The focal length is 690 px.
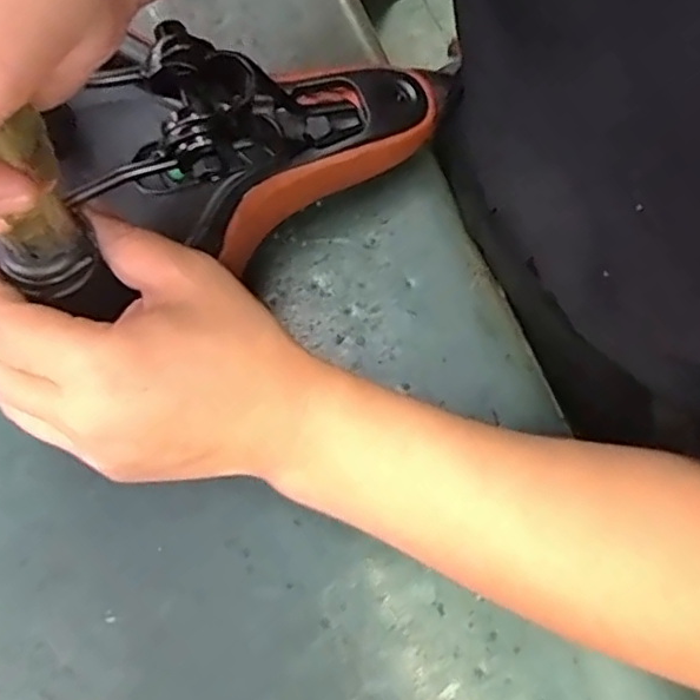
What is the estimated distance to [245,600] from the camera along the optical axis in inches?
13.39

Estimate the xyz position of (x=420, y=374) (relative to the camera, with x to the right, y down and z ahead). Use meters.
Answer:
(0.037, 0.013, 0.365)

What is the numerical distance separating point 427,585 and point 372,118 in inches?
9.39

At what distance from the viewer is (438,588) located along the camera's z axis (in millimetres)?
336

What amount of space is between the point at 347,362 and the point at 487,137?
136 mm

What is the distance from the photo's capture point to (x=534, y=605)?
10.27 inches

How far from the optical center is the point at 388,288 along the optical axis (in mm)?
380

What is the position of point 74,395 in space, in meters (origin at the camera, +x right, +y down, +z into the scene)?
(-0.100, 0.016, 0.259)

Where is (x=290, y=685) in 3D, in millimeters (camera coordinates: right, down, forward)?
(-27, 155, 327)

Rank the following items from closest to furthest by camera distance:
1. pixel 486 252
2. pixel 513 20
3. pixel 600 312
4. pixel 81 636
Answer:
pixel 513 20
pixel 600 312
pixel 81 636
pixel 486 252

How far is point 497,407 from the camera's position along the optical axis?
1.162 feet

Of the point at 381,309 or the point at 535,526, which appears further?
the point at 381,309

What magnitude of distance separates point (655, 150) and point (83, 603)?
319 millimetres

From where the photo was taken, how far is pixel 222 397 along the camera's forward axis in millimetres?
271

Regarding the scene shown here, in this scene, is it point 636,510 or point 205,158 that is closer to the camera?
point 636,510

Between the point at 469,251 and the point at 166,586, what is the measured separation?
23.2cm

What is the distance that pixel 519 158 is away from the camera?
287mm

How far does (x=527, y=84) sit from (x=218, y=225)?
0.153 m

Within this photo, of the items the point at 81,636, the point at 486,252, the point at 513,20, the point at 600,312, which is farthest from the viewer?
the point at 486,252

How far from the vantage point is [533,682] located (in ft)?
1.064

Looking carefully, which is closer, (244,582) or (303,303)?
(244,582)

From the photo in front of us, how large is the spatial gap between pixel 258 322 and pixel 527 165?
13.0cm

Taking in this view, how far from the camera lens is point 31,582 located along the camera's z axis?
0.349m
